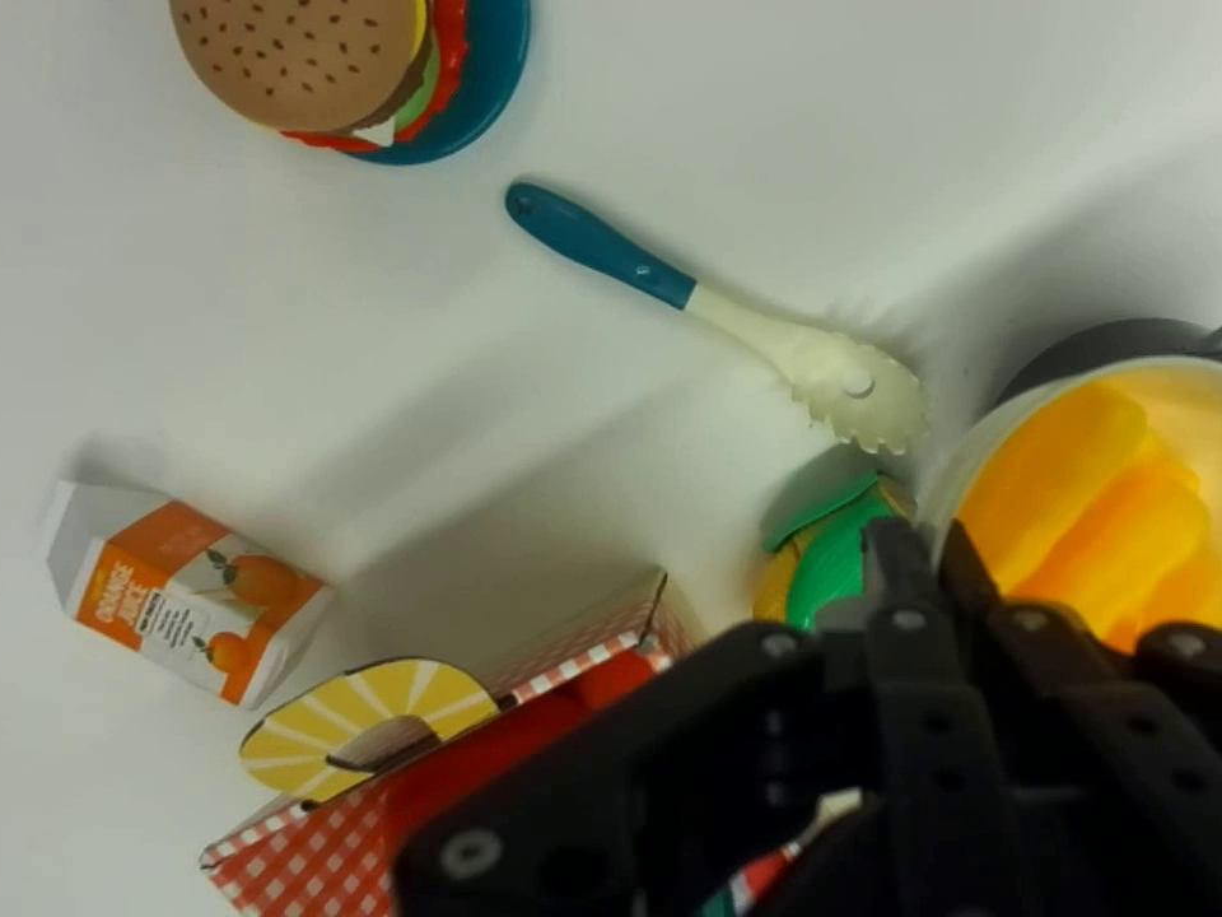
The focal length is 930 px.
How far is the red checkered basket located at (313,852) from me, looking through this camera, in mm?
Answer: 356 mm.
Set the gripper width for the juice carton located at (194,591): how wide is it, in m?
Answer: 0.056 m.
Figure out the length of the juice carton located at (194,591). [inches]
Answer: 4.1 in.
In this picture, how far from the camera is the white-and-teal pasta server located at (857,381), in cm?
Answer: 34.0 cm.
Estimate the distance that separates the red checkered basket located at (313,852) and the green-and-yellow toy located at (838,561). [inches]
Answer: 9.0 in.
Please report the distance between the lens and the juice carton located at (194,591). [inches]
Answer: 13.5 in.
